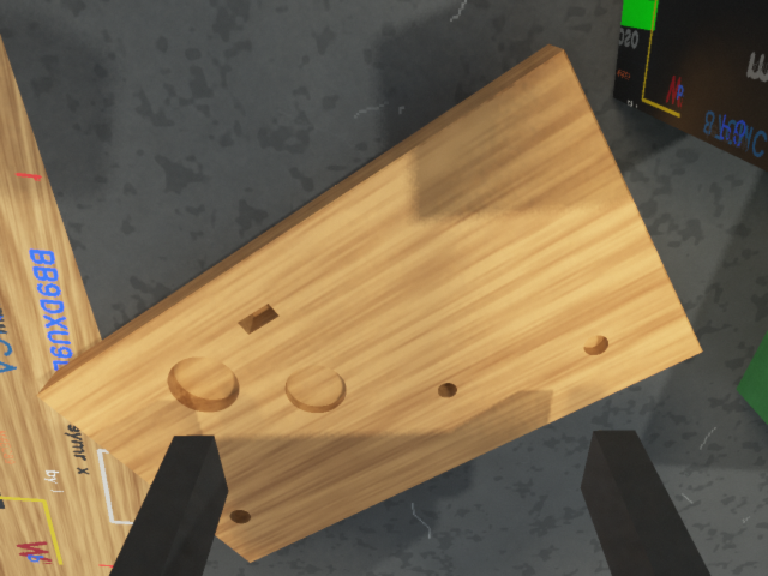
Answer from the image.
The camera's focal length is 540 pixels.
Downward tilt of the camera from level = 61 deg
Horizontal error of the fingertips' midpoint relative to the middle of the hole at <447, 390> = 0.6 inches
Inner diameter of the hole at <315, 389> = 0.7 inches
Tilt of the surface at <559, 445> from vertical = 90 deg
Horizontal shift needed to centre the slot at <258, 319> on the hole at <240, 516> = 3.3 inches
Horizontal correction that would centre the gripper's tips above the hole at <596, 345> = 2.4 inches
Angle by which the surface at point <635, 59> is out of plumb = 0 deg
